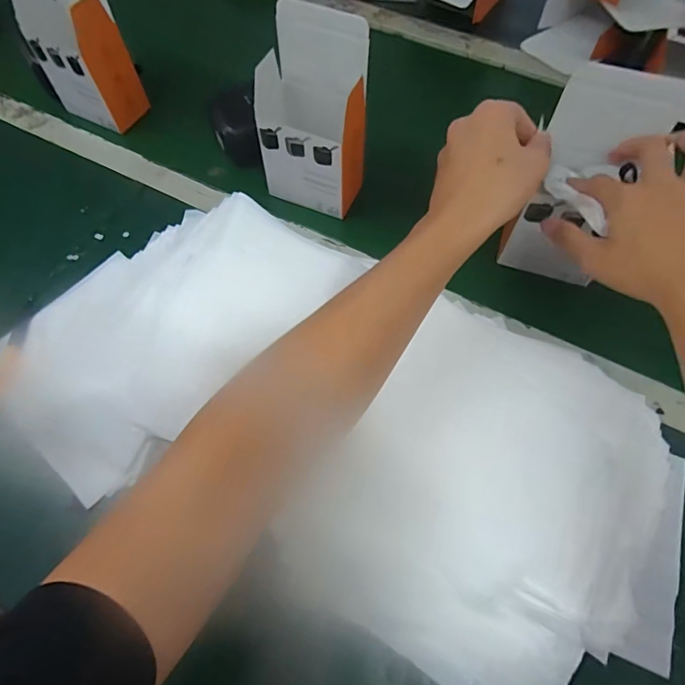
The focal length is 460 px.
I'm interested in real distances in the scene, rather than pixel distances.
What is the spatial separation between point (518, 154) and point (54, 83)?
1.936 ft

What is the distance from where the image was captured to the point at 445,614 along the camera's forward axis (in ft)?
1.12

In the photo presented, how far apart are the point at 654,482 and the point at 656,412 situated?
0.07 m

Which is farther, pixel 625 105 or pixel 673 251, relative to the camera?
pixel 625 105

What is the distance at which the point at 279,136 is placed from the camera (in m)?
0.47

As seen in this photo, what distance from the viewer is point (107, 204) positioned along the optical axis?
54.6 cm

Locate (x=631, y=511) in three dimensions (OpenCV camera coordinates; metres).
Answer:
(0.236, 0.138, 0.380)

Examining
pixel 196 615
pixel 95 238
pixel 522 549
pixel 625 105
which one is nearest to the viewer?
pixel 196 615

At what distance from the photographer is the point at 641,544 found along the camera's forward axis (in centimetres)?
37.2

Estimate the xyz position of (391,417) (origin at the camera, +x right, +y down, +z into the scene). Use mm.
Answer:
(43, 66, 409)

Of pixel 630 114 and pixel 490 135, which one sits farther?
pixel 630 114

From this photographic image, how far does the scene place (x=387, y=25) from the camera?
71.4cm

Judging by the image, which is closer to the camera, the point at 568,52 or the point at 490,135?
the point at 490,135

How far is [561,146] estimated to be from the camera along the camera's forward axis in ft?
2.42

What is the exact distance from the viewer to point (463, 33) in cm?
71.0

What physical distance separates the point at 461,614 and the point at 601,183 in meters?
0.36

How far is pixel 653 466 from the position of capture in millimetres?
397

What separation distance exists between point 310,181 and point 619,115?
506 millimetres

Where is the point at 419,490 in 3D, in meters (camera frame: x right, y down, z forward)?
(0.064, 0.122, 0.384)

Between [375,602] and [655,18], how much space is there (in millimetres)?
764

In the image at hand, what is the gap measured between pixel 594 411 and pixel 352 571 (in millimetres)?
248

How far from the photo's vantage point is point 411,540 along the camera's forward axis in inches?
14.39

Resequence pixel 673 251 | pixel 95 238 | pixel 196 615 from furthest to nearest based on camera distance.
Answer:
pixel 95 238, pixel 673 251, pixel 196 615
